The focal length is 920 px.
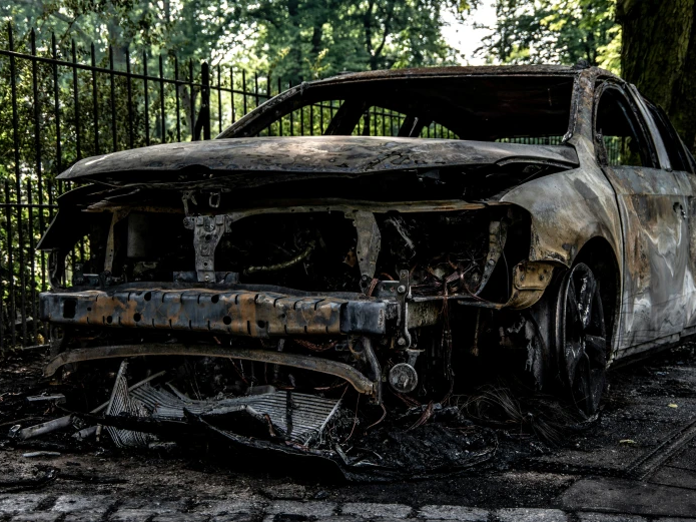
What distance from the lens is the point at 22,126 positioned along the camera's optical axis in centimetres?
818

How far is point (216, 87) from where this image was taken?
7825mm

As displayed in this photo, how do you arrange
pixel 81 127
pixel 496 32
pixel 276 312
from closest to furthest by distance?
pixel 276 312 → pixel 81 127 → pixel 496 32

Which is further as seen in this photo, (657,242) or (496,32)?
(496,32)

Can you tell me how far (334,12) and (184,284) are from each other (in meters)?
30.7

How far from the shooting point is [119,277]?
14.9 ft

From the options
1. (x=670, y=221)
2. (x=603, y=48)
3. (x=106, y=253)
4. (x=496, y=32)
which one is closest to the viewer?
(x=106, y=253)

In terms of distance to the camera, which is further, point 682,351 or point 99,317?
point 682,351

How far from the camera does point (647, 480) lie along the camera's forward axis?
11.3 feet

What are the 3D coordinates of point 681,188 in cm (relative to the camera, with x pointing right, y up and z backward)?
(216, 47, -593)

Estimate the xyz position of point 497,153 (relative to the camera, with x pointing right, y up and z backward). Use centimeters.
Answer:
(63, 45, -384)

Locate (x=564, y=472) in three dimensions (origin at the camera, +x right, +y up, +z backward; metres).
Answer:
(0.84, -0.82, -3.57)

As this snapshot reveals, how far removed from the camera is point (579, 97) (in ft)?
16.6

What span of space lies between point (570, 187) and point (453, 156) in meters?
0.80

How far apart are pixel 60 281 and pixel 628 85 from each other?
3.60m

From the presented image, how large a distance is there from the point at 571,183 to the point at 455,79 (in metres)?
1.50

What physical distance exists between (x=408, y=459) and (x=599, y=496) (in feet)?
2.46

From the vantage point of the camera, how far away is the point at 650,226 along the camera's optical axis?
5.25m

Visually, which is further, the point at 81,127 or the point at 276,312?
the point at 81,127

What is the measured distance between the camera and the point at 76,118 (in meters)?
7.11

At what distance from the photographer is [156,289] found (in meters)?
4.04

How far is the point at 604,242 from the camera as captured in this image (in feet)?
15.1

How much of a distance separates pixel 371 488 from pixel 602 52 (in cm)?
1830
